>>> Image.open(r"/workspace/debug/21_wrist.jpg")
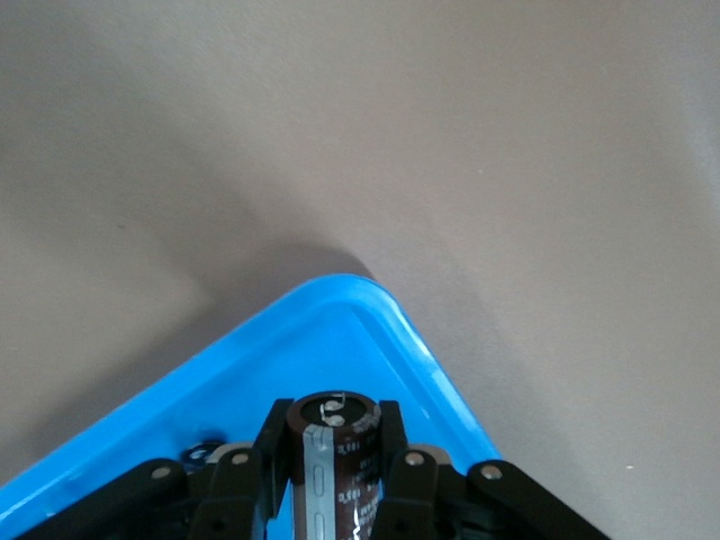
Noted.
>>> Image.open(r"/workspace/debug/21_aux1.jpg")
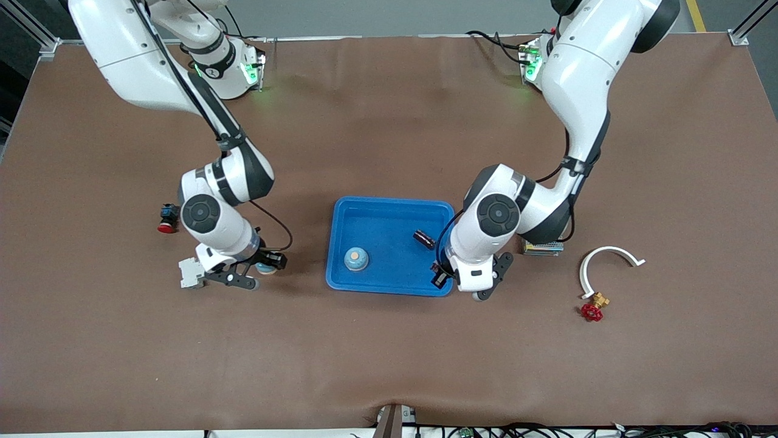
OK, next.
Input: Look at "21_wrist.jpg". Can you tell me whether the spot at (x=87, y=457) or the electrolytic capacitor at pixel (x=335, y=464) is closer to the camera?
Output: the electrolytic capacitor at pixel (x=335, y=464)
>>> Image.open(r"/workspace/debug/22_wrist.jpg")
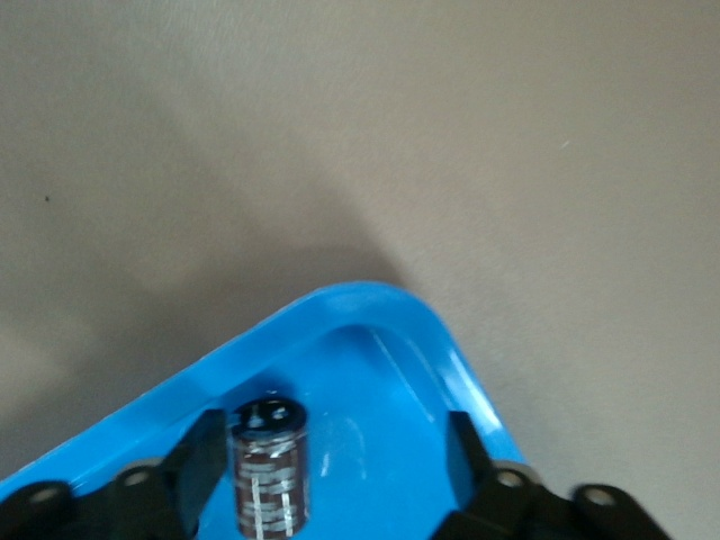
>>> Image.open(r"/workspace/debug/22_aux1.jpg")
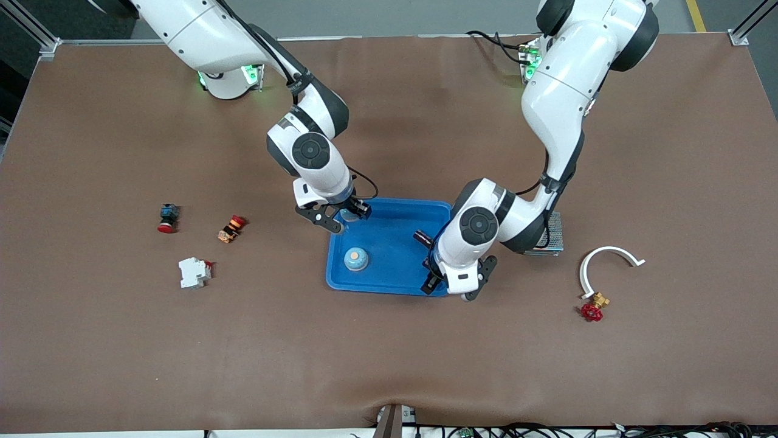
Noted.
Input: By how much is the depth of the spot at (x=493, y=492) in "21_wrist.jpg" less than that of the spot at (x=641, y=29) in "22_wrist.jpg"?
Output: 0.062 m
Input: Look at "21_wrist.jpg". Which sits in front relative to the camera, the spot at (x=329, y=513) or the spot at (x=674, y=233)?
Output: the spot at (x=329, y=513)
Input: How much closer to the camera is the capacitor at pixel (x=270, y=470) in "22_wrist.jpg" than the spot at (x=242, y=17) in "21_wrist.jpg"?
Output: 0.064 m
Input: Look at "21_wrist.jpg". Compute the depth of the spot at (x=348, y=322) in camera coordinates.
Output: 0.248 m
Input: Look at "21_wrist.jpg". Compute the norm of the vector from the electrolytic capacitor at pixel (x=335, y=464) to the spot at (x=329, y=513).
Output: 0.017 m
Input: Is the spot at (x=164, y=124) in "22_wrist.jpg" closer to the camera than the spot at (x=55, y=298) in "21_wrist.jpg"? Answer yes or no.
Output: yes
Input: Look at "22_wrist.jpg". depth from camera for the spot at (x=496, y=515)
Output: 0.091 m
